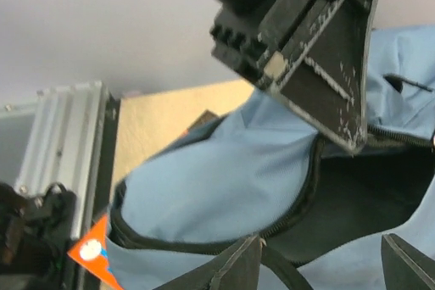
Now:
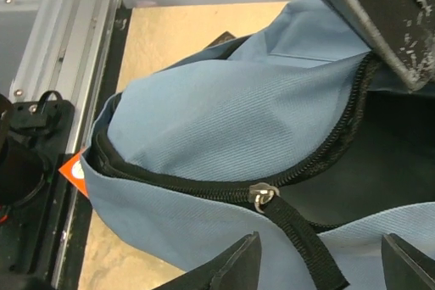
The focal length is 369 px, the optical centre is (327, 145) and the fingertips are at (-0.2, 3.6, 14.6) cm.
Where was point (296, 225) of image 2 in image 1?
[280, 264]
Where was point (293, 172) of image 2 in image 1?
[275, 226]
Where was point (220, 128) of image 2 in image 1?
[215, 200]
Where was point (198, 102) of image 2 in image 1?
[194, 182]
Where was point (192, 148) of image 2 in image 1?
[195, 219]
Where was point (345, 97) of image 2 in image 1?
[306, 166]
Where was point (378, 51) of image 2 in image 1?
[322, 133]
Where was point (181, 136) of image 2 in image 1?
[186, 210]
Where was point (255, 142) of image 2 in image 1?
[244, 208]
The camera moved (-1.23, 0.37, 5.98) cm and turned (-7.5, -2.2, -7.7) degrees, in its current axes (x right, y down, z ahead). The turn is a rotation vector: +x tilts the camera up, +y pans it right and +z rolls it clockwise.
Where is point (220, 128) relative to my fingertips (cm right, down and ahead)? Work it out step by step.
In image 1: (215, 200)
Lens distortion: small
Without the rotation = (215, 200) rotated by (7.5, 2.2, 7.7) degrees = (228, 137)
Parallax in y = 137 - 128 = 9 px, too small to triangulate
Depth by eye ≈ 17.7 cm
Right of the camera = (x - centre x) * depth / focal length = (220 - 327) * 17.7 / 369 = -5.1 cm
Down from the camera = (y - centre y) * depth / focal length = (128 - 145) * 17.7 / 369 = -0.8 cm
From the fingertips = (right, down, depth) - fingertips = (-5.1, -0.8, 17.7) - (-0.2, 3.6, 14.6) = (-4.9, -4.4, 3.1) cm
Between the fingers? no
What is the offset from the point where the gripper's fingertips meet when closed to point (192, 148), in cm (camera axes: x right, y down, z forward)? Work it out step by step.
In image 1: (195, 219)
Lens distortion: small
Without the rotation = (195, 219) rotated by (7.5, 2.2, 7.7) degrees = (207, 152)
Parallax in x = 207 - 192 = 15 px
Pixels from centre = 207 - 327 = -120 px
Depth = (focal length * move right - pixels from centre * move ahead) / parallax = (369 * (-1.23) - (-120) * 5.98) / 15 = (-453.87 - (-717.6)) / 15 = 263.73 / 15 = 17.6 cm
Right of the camera = (x - centre x) * depth / focal length = (192 - 327) * 17.6 / 369 = -6.4 cm
Down from the camera = (y - centre y) * depth / focal length = (148 - 145) * 17.6 / 369 = 0.1 cm
From the fingertips = (right, down, depth) - fingertips = (-6.4, 0.1, 17.6) - (-0.2, 3.6, 14.6) = (-6.2, -3.5, 3.0) cm
Between the fingers? no
